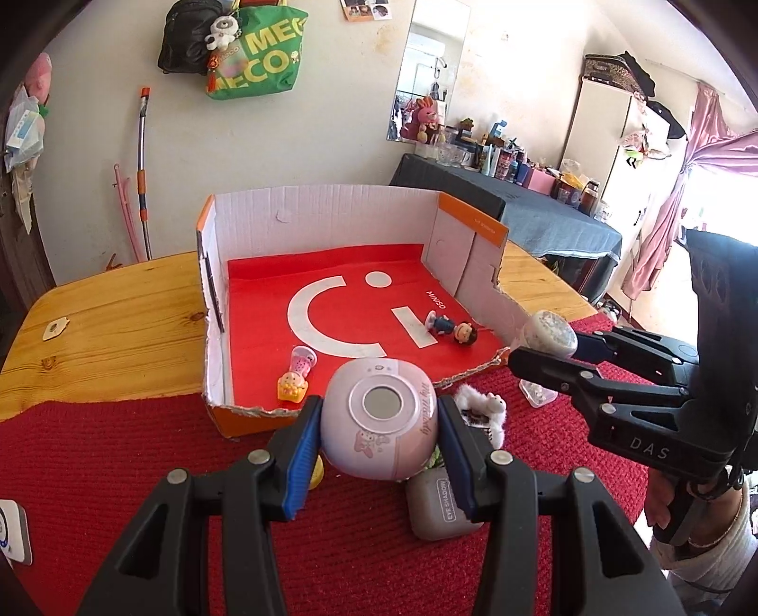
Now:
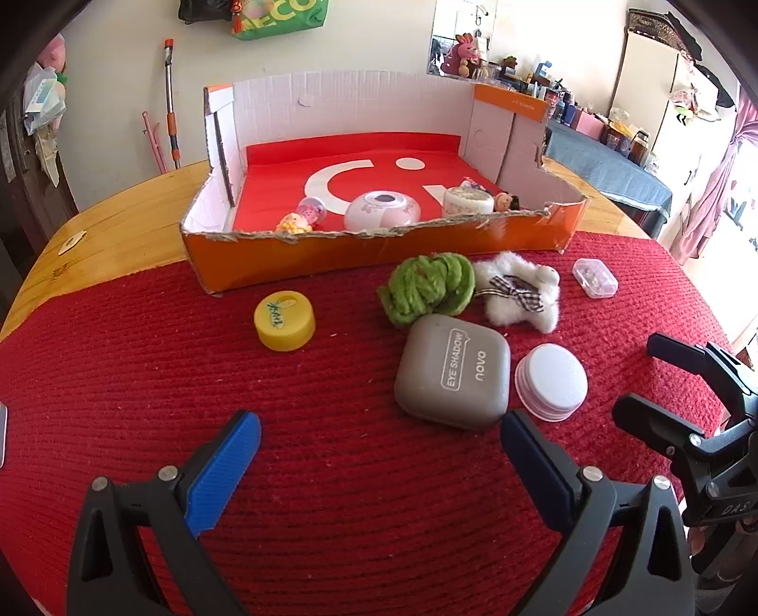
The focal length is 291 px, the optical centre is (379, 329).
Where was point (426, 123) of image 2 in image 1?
[392, 235]
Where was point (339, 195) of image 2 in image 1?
[320, 328]
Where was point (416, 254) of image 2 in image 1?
hidden
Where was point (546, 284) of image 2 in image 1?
[495, 413]
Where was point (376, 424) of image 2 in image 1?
[378, 537]
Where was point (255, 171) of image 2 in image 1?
[236, 286]
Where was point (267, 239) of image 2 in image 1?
[284, 417]
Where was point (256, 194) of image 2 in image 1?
[243, 322]
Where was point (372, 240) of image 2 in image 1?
hidden
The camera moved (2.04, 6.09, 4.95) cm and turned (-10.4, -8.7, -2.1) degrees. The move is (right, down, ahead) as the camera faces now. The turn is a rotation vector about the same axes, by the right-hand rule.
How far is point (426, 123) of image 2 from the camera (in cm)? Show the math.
In image 1: (392, 235)
Lens distortion: too large to triangulate
Depth by eye ≈ 28.1 cm
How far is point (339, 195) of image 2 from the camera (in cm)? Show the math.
In image 1: (320, 328)
Lens distortion: too large to triangulate
Depth by eye ≈ 22.9 cm
